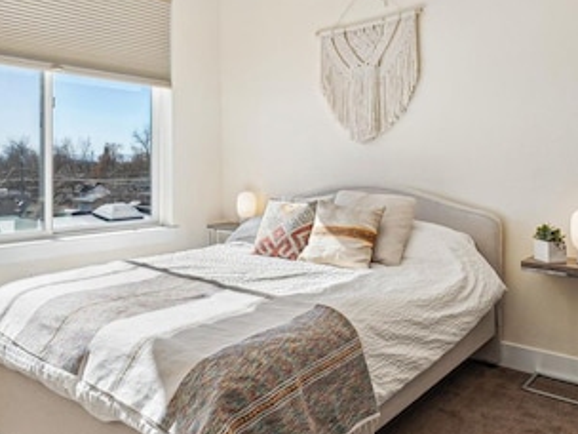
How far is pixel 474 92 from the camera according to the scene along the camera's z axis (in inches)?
120

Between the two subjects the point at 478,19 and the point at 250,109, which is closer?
the point at 478,19

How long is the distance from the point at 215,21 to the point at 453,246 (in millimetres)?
2763

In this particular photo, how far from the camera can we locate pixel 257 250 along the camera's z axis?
308cm

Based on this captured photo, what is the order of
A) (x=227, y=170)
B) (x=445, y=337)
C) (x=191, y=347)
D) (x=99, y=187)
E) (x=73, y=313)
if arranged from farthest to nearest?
1. (x=227, y=170)
2. (x=99, y=187)
3. (x=445, y=337)
4. (x=73, y=313)
5. (x=191, y=347)

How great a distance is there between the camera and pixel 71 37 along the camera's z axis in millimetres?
3319

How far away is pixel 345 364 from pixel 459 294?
3.27ft

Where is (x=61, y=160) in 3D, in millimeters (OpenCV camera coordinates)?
(-1566, -391, 3454)

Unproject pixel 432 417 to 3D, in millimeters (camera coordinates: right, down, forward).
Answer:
(636, 892, 2435)

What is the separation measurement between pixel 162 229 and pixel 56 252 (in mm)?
842

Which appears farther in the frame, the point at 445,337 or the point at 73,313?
the point at 445,337

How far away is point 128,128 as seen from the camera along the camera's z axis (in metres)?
3.86

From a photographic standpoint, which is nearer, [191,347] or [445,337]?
[191,347]

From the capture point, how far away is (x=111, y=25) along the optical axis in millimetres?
3539

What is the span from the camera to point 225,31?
168 inches

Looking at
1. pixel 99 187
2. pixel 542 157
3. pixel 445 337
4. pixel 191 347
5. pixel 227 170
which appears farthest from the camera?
pixel 227 170

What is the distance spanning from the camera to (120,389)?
1473 millimetres

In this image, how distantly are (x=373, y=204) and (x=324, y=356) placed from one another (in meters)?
1.46

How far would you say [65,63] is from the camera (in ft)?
10.9

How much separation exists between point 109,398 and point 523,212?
2.38 meters

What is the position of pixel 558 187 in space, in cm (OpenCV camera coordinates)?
(141, -17, 281)

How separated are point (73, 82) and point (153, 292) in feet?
6.81

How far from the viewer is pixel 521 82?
9.44 ft
